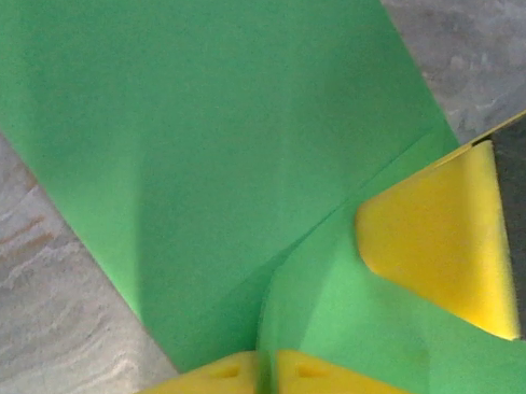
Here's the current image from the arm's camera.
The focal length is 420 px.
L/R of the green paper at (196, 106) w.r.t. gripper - left
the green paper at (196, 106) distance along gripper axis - 0.03m
